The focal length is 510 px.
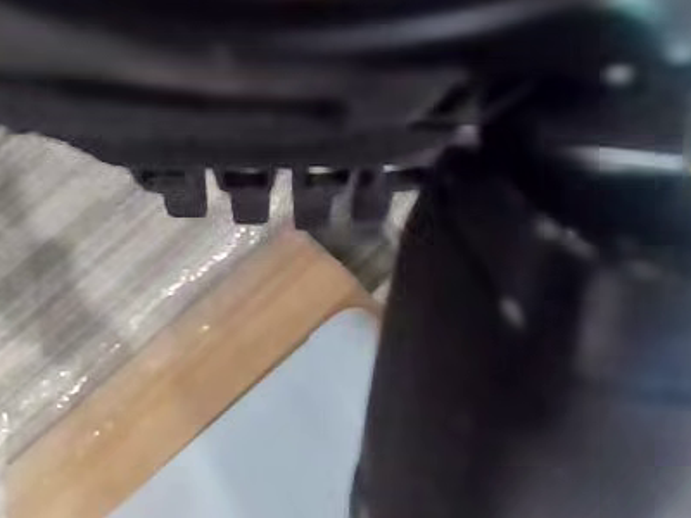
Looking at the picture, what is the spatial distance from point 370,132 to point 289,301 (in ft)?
1.91

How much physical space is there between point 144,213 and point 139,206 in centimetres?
1.3

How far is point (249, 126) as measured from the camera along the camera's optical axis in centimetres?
5.9

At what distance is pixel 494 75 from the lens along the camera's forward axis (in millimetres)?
52

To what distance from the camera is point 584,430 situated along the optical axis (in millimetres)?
50

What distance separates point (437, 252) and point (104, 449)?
692 millimetres

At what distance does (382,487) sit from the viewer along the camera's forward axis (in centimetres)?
6.9

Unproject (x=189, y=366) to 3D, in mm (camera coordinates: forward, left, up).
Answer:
(644, 200, -138)

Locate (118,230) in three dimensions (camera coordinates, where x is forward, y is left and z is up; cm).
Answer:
(66.7, 30.6, 3.8)

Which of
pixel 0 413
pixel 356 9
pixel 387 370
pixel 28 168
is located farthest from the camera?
pixel 0 413

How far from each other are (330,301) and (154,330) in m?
0.28

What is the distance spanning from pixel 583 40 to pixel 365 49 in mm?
20

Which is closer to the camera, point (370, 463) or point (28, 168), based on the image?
point (370, 463)

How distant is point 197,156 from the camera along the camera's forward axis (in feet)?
0.23

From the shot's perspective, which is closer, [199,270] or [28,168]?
[28,168]

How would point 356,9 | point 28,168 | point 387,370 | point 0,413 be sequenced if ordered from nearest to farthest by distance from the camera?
point 356,9 < point 387,370 < point 28,168 < point 0,413

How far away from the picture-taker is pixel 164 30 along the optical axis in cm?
4.4

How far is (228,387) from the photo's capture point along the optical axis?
598 millimetres

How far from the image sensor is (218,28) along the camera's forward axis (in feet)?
0.15

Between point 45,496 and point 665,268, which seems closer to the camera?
point 665,268

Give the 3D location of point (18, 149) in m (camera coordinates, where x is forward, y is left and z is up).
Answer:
(0.553, 0.375, 0.125)

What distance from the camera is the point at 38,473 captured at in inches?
25.74
